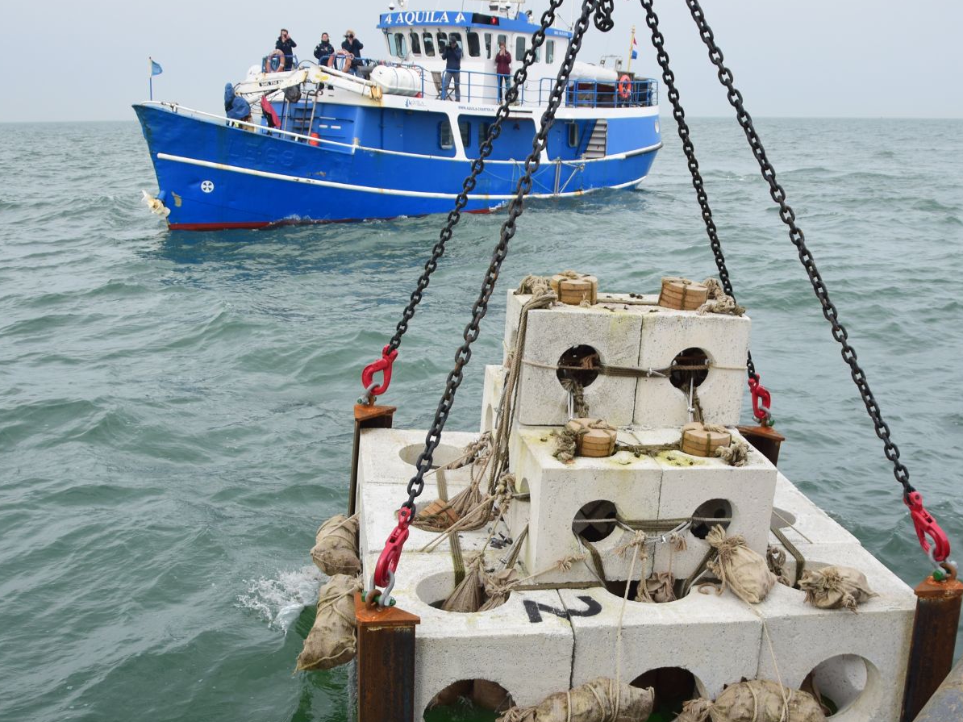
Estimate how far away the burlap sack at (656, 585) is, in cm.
576.6
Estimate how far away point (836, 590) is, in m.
5.438
